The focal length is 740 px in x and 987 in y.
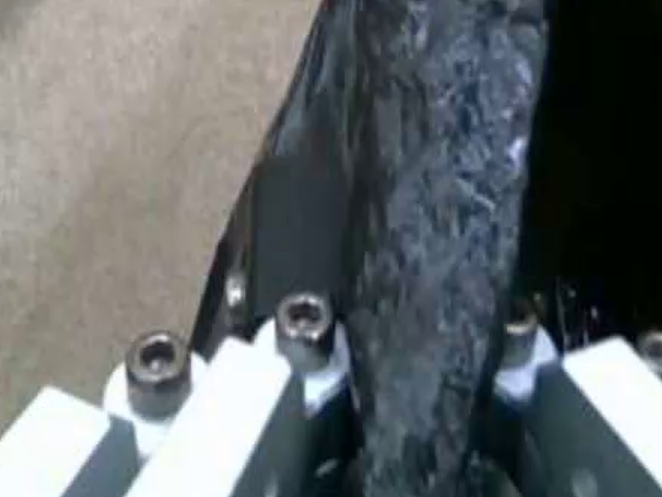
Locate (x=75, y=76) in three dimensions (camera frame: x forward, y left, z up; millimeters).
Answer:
(501, 179, 91)

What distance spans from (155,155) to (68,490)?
1.382 feet

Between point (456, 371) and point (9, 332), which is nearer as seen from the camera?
point (456, 371)

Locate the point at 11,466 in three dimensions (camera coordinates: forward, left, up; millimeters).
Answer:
(79, 34, -17)

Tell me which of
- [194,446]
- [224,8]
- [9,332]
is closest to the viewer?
[194,446]

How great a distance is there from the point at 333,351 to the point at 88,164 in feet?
1.34

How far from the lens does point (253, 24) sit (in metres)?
0.53

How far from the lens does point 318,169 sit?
0.399 ft

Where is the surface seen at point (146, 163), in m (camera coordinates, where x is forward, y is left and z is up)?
(0.480, 0.122, 0.042)

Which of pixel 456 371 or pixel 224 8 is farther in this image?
pixel 224 8

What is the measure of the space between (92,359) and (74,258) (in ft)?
0.17

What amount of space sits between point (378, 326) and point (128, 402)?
0.03 meters

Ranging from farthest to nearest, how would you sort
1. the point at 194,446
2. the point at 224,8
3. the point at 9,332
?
the point at 224,8 > the point at 9,332 > the point at 194,446

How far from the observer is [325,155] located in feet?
0.40

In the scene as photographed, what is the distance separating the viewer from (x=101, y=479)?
0.08 metres

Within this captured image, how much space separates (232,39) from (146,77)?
0.217ft

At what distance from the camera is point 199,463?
0.08 metres

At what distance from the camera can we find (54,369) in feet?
1.39

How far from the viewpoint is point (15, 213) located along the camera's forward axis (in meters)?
0.46

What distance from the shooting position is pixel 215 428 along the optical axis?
0.08 metres

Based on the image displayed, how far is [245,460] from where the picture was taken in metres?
0.08
